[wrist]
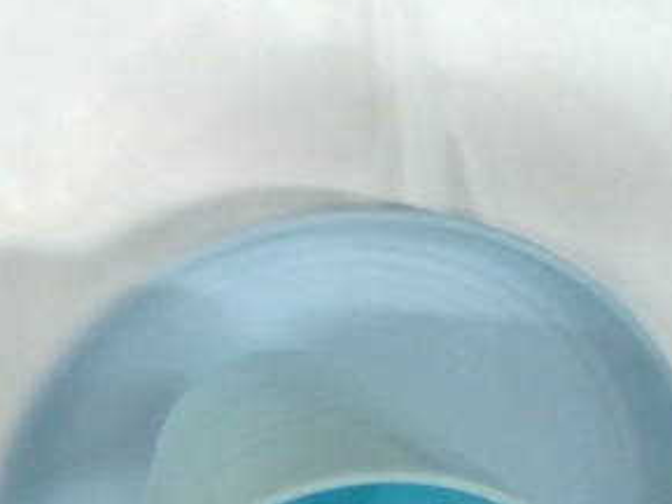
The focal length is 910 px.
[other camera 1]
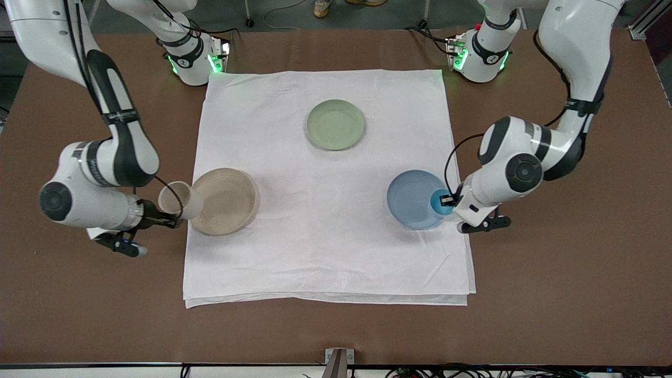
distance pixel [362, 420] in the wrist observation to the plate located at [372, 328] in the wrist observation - 2.3 in
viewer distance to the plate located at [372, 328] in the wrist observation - 10.1 in
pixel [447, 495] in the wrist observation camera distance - 8.1 in
